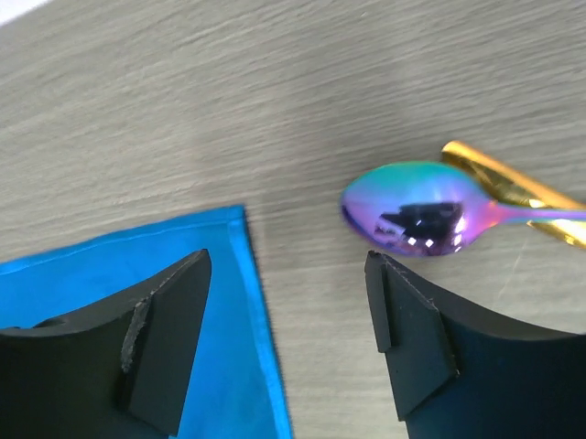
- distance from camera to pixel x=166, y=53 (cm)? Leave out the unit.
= 21.1
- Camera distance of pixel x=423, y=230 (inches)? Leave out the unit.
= 6.0
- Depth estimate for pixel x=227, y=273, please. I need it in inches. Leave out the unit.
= 8.2
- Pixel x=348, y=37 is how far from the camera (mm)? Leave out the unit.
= 175
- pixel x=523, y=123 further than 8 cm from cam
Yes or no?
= Yes
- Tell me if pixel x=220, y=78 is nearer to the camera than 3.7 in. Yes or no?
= No
